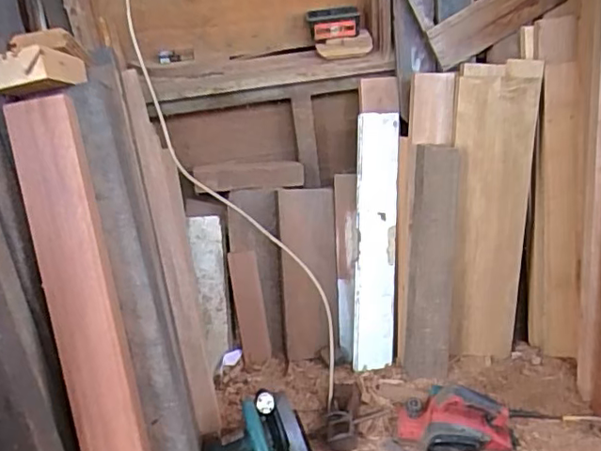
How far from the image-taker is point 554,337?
158.9 cm

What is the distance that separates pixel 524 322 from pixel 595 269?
0.346m

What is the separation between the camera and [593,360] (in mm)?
1417

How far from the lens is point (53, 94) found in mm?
969

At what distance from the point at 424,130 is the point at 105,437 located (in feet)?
3.323

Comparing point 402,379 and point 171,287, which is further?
point 402,379

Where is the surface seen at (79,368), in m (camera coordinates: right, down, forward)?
(-0.393, 0.255, 1.042)

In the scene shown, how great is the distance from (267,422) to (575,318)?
0.849 m

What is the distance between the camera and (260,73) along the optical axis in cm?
149.2

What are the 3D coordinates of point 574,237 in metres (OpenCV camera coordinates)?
(0.719, 0.031, 1.511)

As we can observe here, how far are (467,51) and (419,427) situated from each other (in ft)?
3.178

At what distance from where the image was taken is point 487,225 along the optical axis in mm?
1551

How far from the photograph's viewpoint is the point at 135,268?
106.5 cm

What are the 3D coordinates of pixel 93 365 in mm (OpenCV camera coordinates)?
(-368, 250, 1042)

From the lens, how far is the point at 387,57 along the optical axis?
5.168 ft

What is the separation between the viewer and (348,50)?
4.967 ft

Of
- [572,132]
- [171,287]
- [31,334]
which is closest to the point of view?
[31,334]

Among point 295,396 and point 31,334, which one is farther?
point 295,396

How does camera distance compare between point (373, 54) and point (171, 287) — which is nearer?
point (171, 287)

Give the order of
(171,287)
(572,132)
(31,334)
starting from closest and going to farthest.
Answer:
(31,334) → (171,287) → (572,132)

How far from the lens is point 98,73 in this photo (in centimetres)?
111.2

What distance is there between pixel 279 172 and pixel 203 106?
11.09 inches

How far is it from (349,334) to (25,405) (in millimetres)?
910
